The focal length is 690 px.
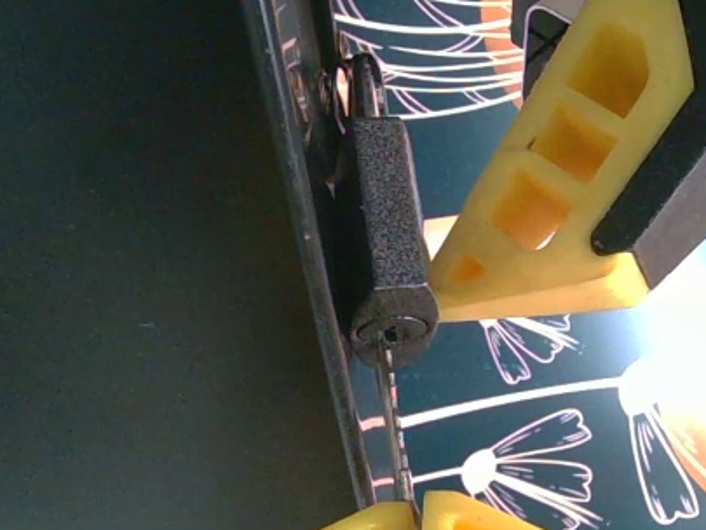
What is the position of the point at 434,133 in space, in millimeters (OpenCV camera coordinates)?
(74, -118, 616)

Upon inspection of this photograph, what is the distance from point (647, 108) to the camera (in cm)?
8.8

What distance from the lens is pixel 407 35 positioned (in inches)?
24.10

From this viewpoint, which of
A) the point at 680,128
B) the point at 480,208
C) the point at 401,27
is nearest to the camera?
the point at 680,128

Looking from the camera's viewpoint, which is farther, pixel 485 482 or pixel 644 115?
pixel 485 482

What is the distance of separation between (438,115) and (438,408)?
266mm

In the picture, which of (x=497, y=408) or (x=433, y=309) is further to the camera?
(x=497, y=408)

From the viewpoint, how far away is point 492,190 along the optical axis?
0.105 m

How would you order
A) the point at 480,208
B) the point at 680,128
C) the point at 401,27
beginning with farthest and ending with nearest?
1. the point at 401,27
2. the point at 480,208
3. the point at 680,128

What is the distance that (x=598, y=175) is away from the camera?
93 mm

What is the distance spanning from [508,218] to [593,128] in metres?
0.020

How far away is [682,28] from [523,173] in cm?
2.8

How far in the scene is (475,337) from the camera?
623 millimetres

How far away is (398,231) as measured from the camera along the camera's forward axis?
9.9 centimetres

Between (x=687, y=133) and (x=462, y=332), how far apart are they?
1.792 feet

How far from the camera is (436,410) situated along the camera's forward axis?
2.059 ft

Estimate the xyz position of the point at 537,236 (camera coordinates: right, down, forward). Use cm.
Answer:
(2.9, -0.5, 10.7)

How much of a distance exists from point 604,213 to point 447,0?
56.6 cm

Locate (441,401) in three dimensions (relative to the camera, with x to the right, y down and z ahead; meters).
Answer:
(0.082, 0.126, 0.627)

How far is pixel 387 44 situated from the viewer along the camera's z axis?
0.613 m

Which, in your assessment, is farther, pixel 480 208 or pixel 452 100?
pixel 452 100

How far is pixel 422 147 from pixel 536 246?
1.707 feet

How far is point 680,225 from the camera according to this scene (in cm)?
9.8
